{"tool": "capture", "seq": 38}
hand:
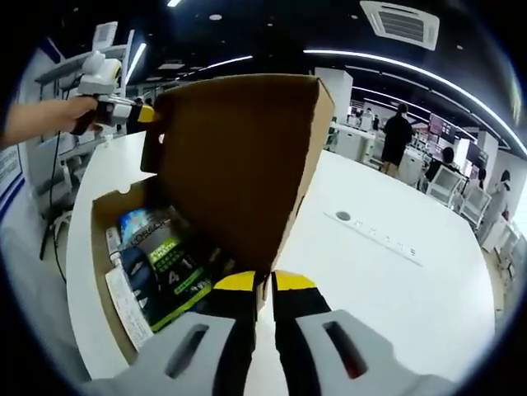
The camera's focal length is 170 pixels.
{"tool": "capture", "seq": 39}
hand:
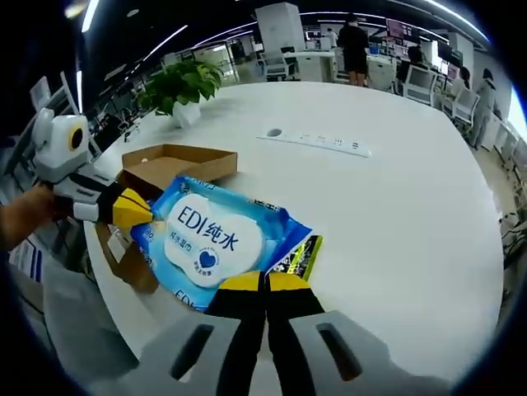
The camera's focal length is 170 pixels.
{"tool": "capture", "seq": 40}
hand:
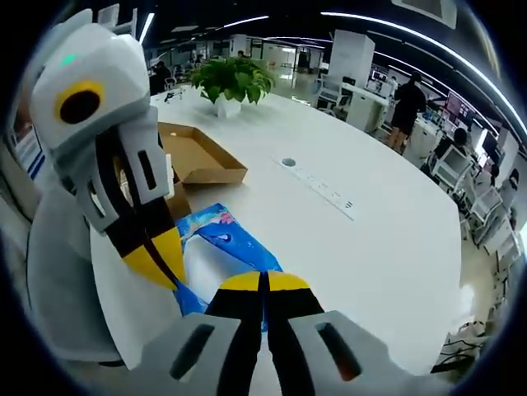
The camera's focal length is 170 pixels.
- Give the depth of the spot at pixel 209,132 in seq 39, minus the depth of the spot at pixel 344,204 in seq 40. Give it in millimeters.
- 147 millimeters.
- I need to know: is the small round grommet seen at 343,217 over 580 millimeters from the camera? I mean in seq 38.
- No.
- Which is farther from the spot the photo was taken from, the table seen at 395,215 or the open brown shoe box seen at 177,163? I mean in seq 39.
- The open brown shoe box.
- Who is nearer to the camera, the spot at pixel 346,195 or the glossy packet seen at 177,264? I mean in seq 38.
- The glossy packet seen at 177,264.
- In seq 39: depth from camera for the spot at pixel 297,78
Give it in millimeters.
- About 2636 millimeters.
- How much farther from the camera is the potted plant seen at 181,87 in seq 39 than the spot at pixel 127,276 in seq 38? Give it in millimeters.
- 362 millimeters.
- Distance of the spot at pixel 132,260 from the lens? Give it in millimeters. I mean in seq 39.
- About 181 millimeters.
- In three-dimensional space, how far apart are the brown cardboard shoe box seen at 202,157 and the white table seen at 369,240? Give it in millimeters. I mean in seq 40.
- About 475 millimeters.
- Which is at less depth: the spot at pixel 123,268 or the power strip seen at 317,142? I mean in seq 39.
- The spot at pixel 123,268.
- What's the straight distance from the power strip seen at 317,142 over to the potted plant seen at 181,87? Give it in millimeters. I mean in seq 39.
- About 539 millimeters.
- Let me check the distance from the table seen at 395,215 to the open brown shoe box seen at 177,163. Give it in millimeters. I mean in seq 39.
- About 487 millimeters.
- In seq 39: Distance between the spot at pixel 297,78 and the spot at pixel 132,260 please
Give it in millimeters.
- About 3411 millimeters.
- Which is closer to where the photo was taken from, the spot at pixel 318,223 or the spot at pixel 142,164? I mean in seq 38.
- The spot at pixel 142,164.
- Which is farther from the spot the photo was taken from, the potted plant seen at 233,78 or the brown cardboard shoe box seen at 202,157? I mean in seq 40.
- The potted plant.
